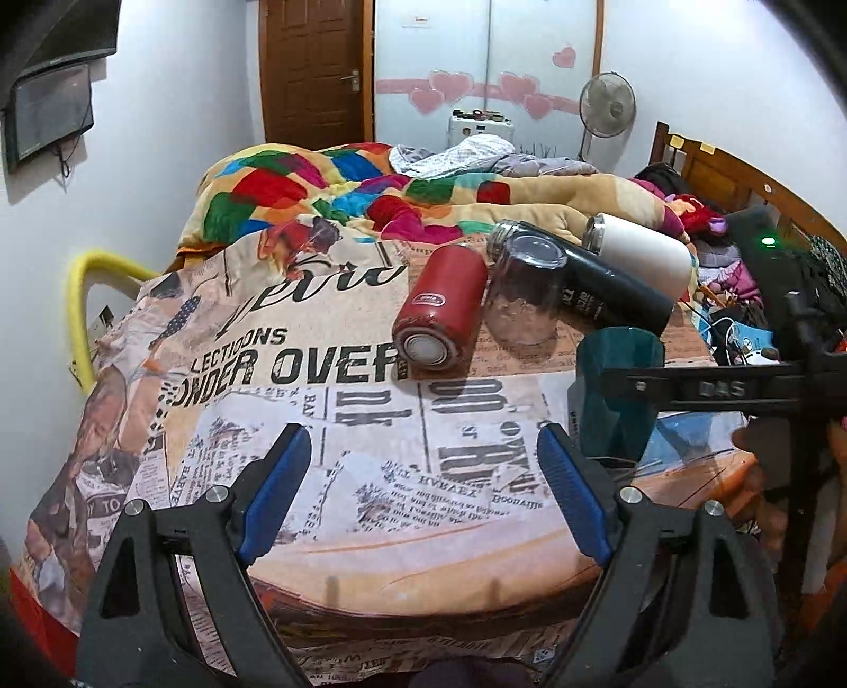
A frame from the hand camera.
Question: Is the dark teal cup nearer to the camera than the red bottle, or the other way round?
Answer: dark teal cup

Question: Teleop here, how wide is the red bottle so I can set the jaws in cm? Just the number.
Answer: 5.9

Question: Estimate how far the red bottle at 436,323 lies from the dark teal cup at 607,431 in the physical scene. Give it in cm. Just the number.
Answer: 13.4

